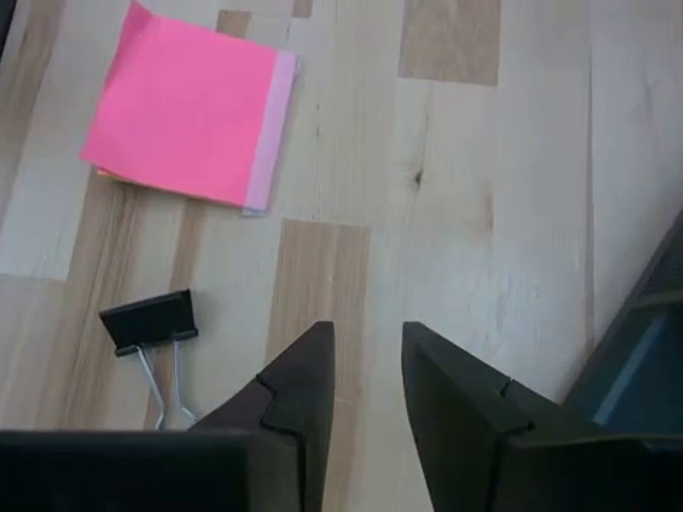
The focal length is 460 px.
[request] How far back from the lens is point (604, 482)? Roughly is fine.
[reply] 4 centimetres from the camera.
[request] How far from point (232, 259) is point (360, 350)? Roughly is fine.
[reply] Close to 7 centimetres.
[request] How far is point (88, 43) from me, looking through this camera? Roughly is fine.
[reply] 21 centimetres from the camera.
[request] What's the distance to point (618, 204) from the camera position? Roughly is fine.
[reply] 21 centimetres or so.
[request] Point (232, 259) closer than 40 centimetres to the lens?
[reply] Yes
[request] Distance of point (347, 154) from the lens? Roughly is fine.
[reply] Approximately 21 centimetres.
